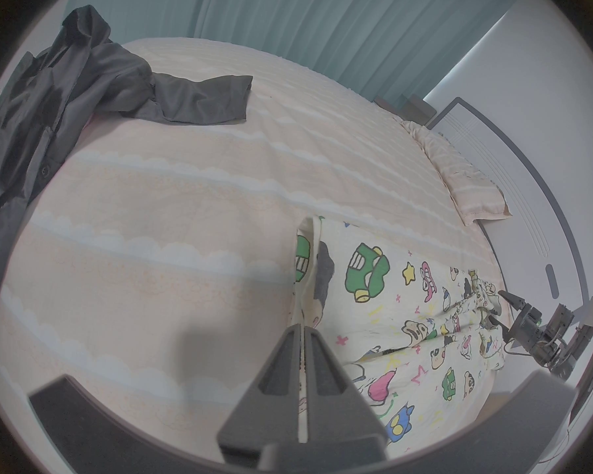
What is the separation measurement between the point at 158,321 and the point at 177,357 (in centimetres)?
2.3

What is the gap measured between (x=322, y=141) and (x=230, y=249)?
0.716 feet

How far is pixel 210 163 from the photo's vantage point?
0.14 metres

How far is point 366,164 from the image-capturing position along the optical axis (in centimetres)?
26.9

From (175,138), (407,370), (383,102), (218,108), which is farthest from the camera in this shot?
(383,102)

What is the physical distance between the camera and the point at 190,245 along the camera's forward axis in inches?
4.13

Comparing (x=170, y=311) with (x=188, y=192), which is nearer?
(x=170, y=311)

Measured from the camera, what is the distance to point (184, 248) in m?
0.10

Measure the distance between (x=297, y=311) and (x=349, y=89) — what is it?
119.0cm

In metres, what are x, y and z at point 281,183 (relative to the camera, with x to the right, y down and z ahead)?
(-0.015, -0.052, 0.162)

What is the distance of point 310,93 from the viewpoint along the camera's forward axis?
1.231ft

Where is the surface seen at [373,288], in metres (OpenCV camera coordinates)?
(0.060, 0.041, 0.123)

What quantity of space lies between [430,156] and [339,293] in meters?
0.87

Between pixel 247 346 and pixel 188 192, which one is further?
pixel 188 192

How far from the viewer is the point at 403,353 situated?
0.11 metres

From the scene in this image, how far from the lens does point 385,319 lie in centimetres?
12.0

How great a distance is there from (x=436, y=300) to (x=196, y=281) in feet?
0.83

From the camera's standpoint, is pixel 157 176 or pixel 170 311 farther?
pixel 157 176

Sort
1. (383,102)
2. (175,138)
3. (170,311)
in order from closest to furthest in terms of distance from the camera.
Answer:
1. (170,311)
2. (175,138)
3. (383,102)

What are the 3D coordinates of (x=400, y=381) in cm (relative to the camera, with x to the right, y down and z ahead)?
(8.8, 12.4, 10.3)

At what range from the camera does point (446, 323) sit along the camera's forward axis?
0.15 m

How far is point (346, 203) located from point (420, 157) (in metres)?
0.67

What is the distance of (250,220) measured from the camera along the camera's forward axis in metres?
0.13
